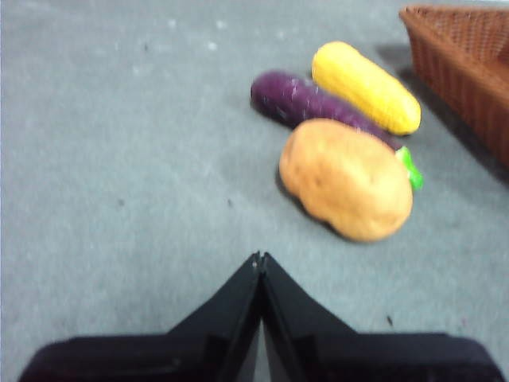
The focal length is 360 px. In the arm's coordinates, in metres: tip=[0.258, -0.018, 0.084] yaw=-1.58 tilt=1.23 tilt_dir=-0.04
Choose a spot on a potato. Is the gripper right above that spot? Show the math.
Potato: at (347, 180)
Where the gripper would land: (247, 357)
Offset right in the picture ≈ 0.053 m
Offset up in the picture ≈ 0.081 m
Picture right, in the arm's axes = (cos(yaw), sin(yaw)) = (cos(-1.58), sin(-1.58)) = (-0.009, -1.000)
Picture up, in the arm's axes = (-sin(yaw), cos(yaw)) = (1.000, -0.009)
Move = offset right · picture right + offset up · picture up = 0.053 · (-0.009, -1.000) + 0.081 · (1.000, -0.009) = (0.081, -0.054) m
Target = tip + move = (0.258, -0.018) + (0.081, -0.054) = (0.339, -0.072) m
Distance to move = √(0.081² + (-0.054)²) = 0.097 m
Lined up (within 0.02 m)? 0.097 ≥ 0.02, so no
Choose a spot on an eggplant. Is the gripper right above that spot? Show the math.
Eggplant: at (305, 102)
Where the gripper would land: (247, 357)
Offset right in the picture ≈ 0.041 m
Offset up in the picture ≈ 0.195 m
Picture right, in the arm's axes = (cos(yaw), sin(yaw)) = (cos(-1.58), sin(-1.58)) = (-0.009, -1.000)
Picture up, in the arm's axes = (-sin(yaw), cos(yaw)) = (1.000, -0.009)
Move = offset right · picture right + offset up · picture up = 0.041 · (-0.009, -1.000) + 0.195 · (1.000, -0.009) = (0.195, -0.043) m
Target = tip + move = (0.258, -0.018) + (0.195, -0.043) = (0.453, -0.061) m
Distance to move = √(0.195² + (-0.043)²) = 0.200 m
Lined up (within 0.02 m)? 0.200 ≥ 0.02, so no
